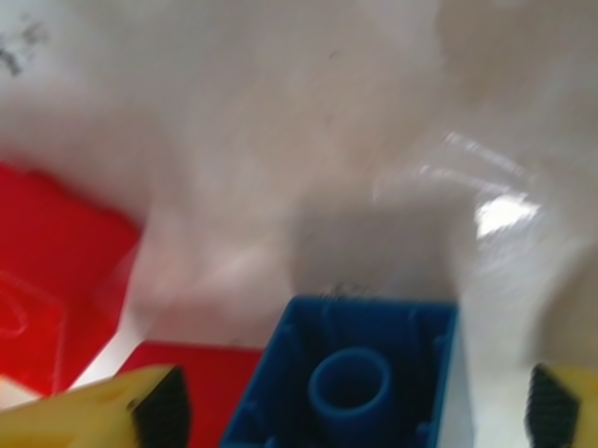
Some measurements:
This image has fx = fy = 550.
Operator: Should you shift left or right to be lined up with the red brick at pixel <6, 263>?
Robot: Left
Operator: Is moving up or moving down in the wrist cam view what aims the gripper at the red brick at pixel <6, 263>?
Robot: Up
